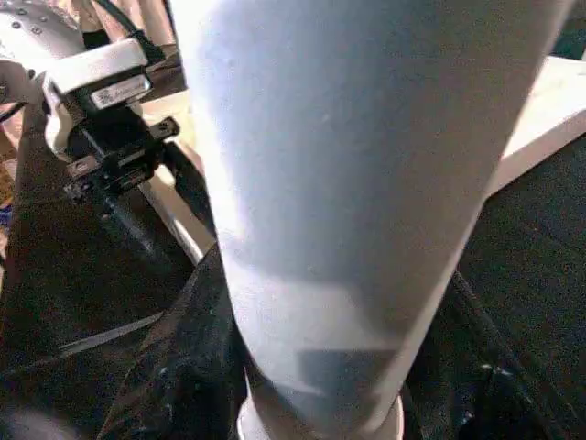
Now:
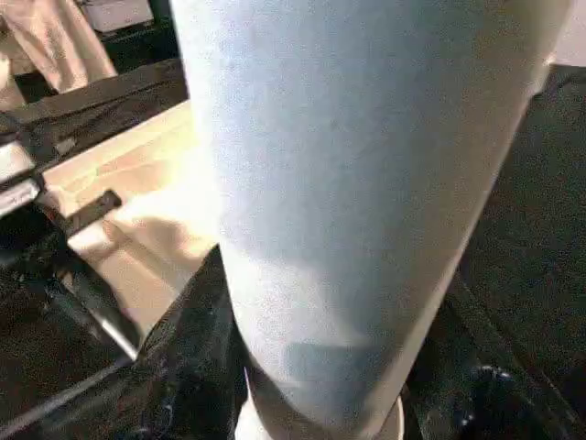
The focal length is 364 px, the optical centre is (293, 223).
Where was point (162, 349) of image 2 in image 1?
on the gripper
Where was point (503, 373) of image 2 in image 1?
on the gripper
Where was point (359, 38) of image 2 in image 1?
moved
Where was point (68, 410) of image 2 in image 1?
[127, 337]
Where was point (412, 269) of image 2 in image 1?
on the gripper
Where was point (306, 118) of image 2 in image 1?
moved
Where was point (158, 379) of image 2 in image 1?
on the gripper
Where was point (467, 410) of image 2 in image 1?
on the gripper
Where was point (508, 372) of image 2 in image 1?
on the gripper
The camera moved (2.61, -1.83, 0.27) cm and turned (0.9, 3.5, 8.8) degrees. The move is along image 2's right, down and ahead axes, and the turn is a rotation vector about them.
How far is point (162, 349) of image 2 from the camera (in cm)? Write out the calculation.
Match in image 1: it moves with the camera, so can't triangulate
Depth ≈ 6.5 cm
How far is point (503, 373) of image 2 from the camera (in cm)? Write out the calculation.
Match in image 1: it moves with the camera, so can't triangulate
Depth ≈ 6.2 cm
